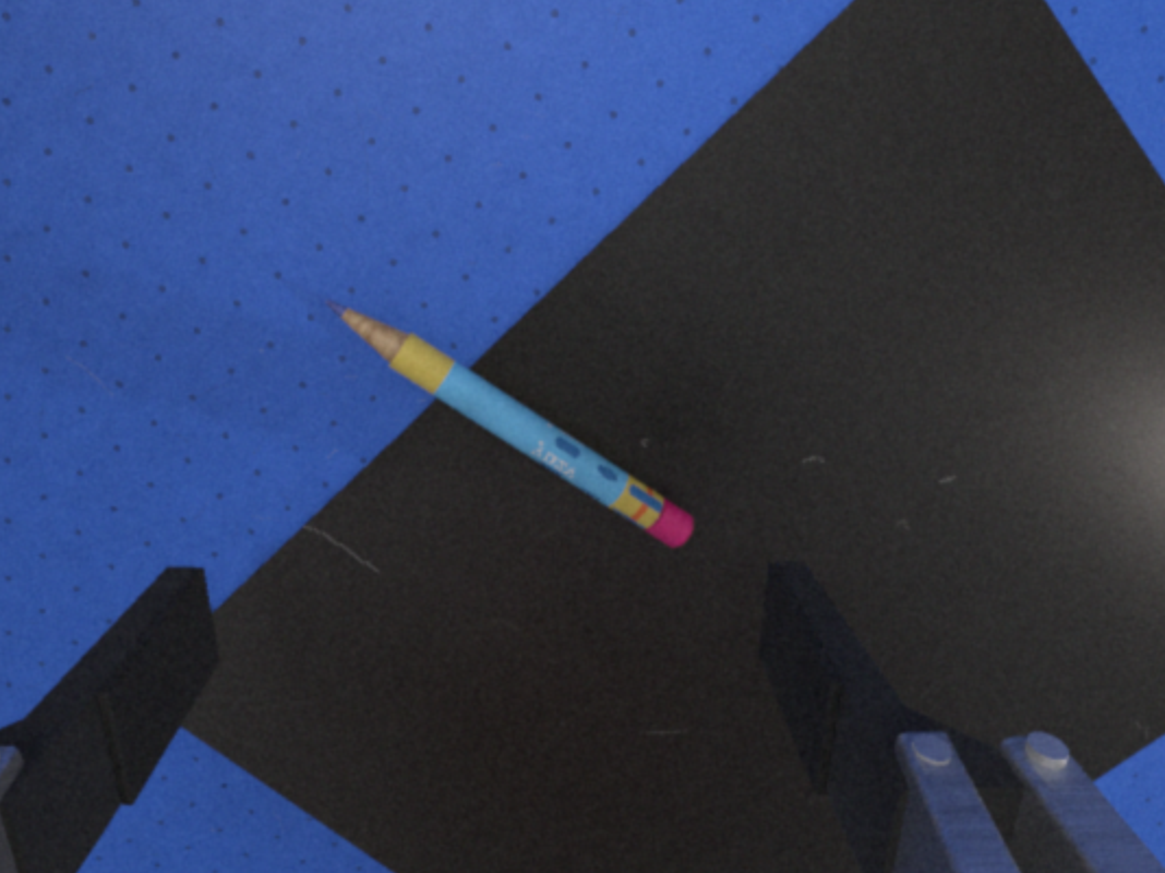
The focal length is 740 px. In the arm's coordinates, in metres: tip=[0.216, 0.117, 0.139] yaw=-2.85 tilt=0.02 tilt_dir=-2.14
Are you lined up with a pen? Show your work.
Pen: pixel (522, 428)
Where the gripper would land: (499, 508)
Offset right in the picture: about 0.005 m
Offset up in the picture: about 0.025 m
Picture right, in the arm's axes = (cos(yaw), sin(yaw)) = (cos(-2.85), sin(-2.85)) = (-0.958, -0.287)
Picture up, in the arm's axes = (-sin(yaw), cos(yaw)) = (0.287, -0.958)
Move = offset right * picture right + offset up * picture up = 0.005 * (-0.958, -0.287) + 0.025 * (0.287, -0.958) = (0.002, -0.025) m
Target = tip + move = (0.216, 0.117) + (0.002, -0.025) = (0.218, 0.092) m
Distance to move = sqrt(0.002^2 + (-0.025)^2) = 0.025 m
Lined up (within 0.02 m)? 0.025 >= 0.02, so no
